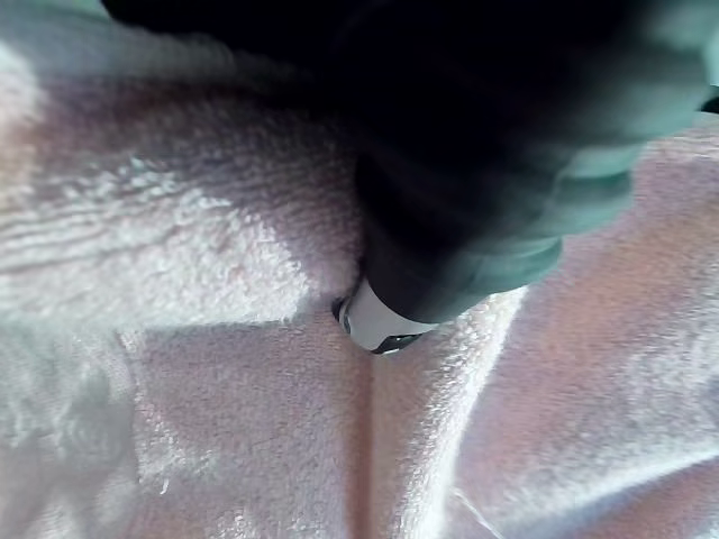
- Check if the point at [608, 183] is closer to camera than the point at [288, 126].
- yep
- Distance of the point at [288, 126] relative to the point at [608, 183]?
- 7.5cm
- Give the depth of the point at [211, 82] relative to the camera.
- 8.5cm
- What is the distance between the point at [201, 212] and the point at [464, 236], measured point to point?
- 6.6cm
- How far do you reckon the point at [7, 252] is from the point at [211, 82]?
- 6.5cm
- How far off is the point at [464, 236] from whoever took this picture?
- 7.2cm
